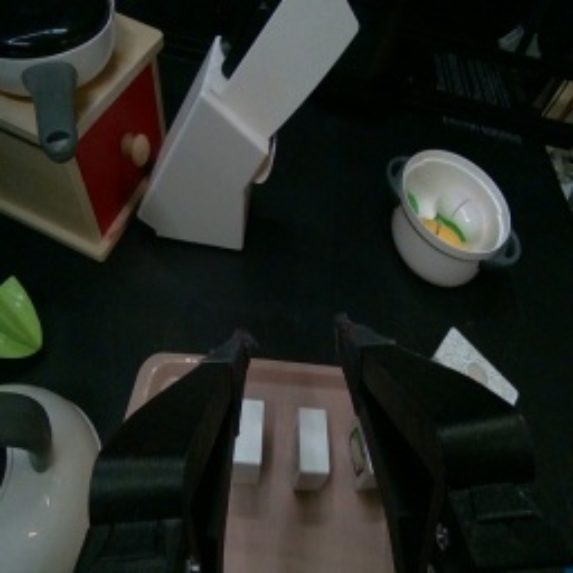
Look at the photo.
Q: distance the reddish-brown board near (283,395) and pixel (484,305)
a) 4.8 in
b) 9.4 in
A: b
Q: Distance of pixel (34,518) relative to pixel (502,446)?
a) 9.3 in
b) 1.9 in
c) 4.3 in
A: a
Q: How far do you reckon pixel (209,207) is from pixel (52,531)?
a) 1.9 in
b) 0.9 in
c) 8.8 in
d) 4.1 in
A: c
